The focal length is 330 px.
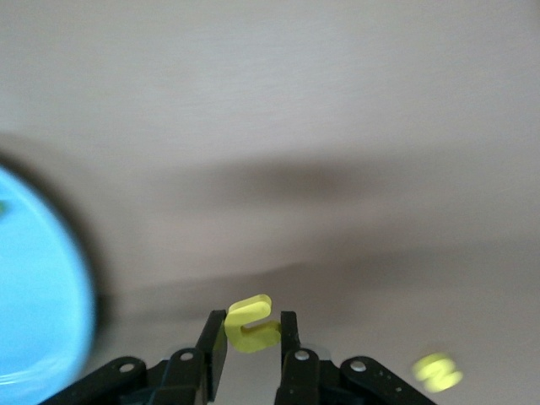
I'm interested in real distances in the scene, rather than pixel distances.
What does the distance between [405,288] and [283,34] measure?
0.18 meters

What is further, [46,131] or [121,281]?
[121,281]

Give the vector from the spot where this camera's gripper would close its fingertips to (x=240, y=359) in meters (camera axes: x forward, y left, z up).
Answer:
(0.068, 0.013, -0.047)

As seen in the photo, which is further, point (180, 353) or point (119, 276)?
point (119, 276)

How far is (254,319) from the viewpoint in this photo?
148mm

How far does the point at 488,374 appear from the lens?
0.23 m

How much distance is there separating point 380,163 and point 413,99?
0.134 feet

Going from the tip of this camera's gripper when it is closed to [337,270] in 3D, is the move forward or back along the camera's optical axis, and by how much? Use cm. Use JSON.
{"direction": "forward", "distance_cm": 5.2}

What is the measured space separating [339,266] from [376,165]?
0.07 m

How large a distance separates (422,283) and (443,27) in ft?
0.51

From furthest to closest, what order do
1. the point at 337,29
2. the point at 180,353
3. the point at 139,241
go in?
the point at 139,241 → the point at 337,29 → the point at 180,353

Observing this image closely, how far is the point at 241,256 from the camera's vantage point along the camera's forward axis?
0.21m

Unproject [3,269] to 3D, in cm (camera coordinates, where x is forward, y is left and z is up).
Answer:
(21.4, 17.8, -4.2)

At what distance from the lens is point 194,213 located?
21.0cm

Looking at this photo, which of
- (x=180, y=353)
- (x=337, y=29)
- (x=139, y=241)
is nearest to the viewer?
(x=180, y=353)

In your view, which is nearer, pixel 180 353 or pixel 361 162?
pixel 180 353

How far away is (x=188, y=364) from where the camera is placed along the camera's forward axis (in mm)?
112

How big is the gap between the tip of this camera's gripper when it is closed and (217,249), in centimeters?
6.6

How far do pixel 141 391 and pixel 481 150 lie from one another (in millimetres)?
214

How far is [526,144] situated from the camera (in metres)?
0.20

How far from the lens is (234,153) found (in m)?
0.20

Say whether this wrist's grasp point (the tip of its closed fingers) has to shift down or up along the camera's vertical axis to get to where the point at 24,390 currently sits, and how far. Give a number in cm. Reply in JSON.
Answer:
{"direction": "down", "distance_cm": 6.4}

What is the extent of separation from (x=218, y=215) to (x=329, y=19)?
13.2 centimetres

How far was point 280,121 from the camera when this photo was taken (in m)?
0.20

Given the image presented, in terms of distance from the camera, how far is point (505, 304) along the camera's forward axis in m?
0.22

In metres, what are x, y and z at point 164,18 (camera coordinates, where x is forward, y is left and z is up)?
(0.185, 0.062, 0.107)

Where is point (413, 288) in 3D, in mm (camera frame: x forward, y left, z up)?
(217, -94, -55)
